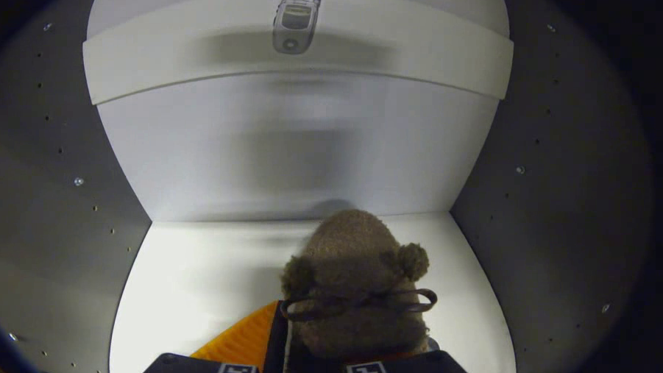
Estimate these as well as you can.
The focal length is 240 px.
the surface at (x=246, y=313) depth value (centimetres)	15.0
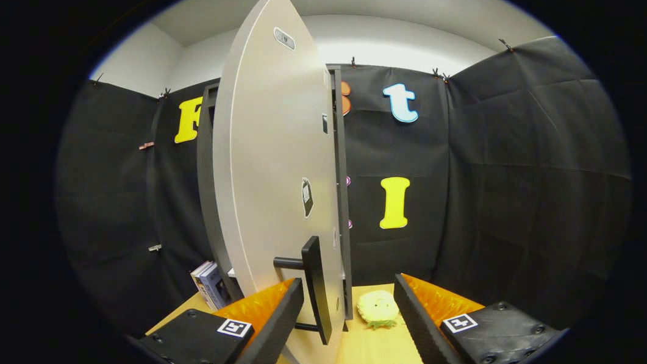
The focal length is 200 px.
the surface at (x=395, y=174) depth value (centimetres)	100.4
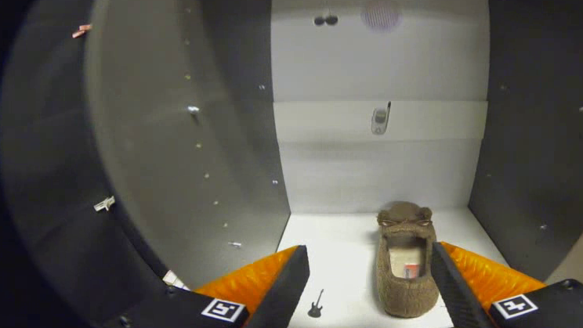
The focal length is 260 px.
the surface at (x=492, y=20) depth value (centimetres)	23.7
